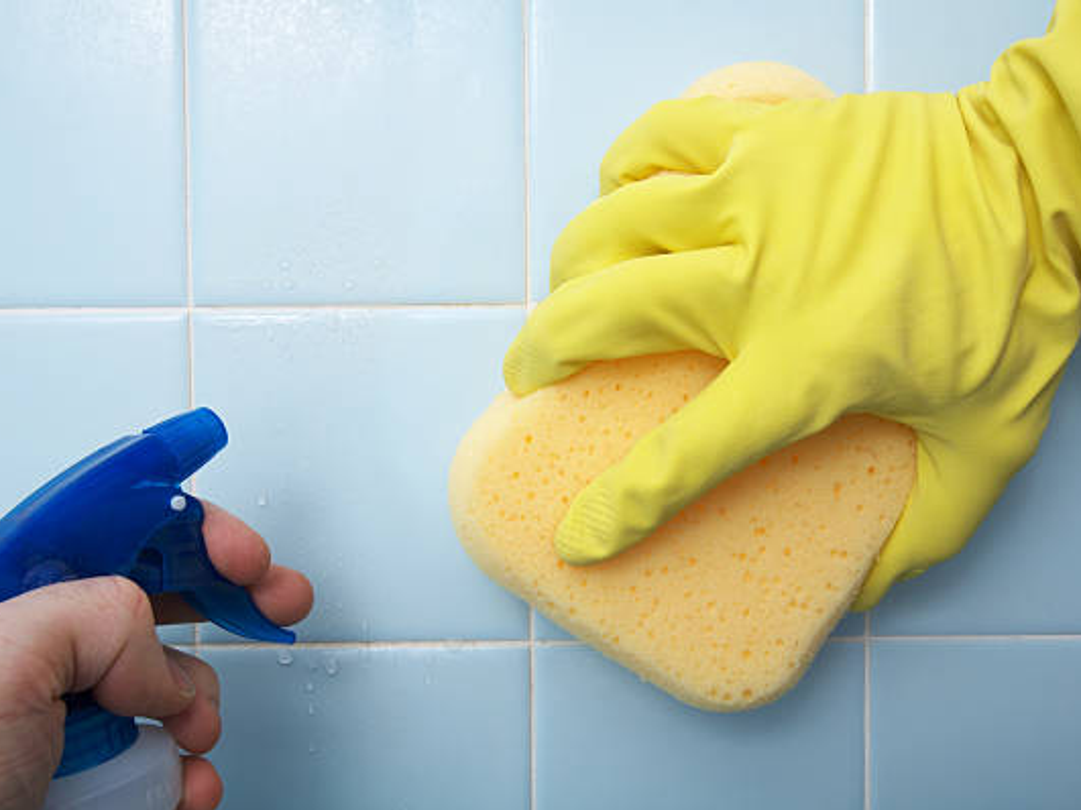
Prompt: The surface at (x=522, y=695) — depth? Give it in cm. Roughly is fine.
Response: Approx. 33cm

Prompt: The surface at (x=908, y=304) nearer to the lens than the blue ceramic tile seen at (x=359, y=456)?
Response: Yes

Prompt: Does the surface at (x=495, y=705) sit beyond the 22cm mark from the camera?
Response: Yes

